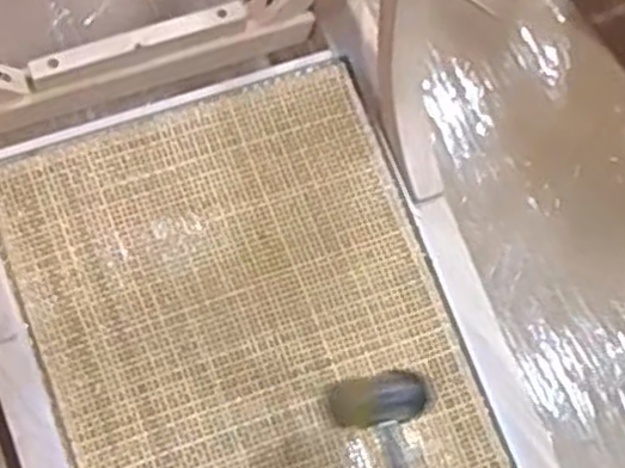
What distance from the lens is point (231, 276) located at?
0.713m

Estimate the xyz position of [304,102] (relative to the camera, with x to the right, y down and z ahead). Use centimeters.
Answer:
(-1.2, -11.6, 76.7)

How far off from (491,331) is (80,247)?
0.371 meters

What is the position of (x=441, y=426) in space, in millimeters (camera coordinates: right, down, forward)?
(108, 168, 712)

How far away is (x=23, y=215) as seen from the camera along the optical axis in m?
0.687

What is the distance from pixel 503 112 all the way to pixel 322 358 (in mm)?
347

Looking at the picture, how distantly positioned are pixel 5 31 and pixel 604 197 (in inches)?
24.78

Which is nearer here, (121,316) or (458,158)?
(121,316)

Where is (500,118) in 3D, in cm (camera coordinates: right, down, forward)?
(18.5, -11.2, 88.8)

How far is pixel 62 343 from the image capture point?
66.6 cm

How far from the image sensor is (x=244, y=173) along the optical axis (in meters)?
0.739

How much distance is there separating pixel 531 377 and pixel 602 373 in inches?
2.86

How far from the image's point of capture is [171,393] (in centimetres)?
67.3

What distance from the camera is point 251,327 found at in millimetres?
704

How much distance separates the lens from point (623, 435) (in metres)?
0.775

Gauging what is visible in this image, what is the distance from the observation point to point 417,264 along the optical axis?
2.453 feet

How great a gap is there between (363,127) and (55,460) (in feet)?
1.315

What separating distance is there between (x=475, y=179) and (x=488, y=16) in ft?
0.683

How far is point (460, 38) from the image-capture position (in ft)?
3.054
